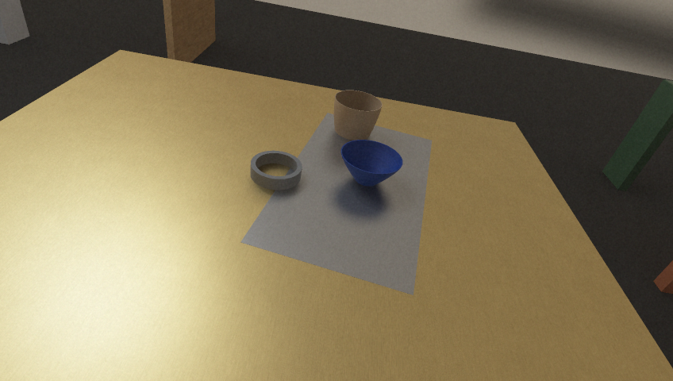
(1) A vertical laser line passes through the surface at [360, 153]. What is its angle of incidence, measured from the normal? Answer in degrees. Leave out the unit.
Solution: 56
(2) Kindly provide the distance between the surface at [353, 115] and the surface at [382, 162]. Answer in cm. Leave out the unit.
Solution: 13.3
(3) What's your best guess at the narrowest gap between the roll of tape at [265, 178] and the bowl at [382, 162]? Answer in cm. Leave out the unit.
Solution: 7.6
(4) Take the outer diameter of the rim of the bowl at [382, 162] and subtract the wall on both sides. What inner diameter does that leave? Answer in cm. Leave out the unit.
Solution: 11.4
